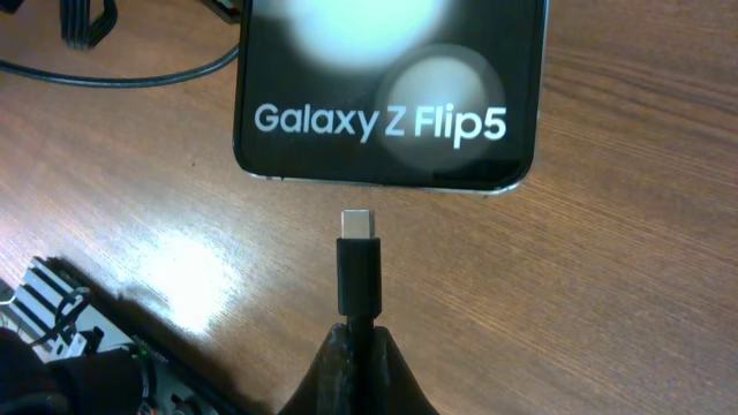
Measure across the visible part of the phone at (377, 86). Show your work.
Real size ≈ 6.7 cm
Endpoints: (239, 77), (539, 98)
Apparent size = √((539 - 239)² + (98 - 77)²) = 301 px
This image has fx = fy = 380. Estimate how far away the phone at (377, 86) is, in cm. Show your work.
Depth = focal length × real size / apparent size = 380 × 6.7 / 301 = 8.5 cm
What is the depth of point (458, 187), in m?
0.078
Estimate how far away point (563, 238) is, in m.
0.254
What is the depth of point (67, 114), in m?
0.460
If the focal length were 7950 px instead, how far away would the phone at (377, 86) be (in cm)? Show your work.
Depth = focal length × real size / apparent size = 7950 × 6.7 / 301 = 177.0 cm
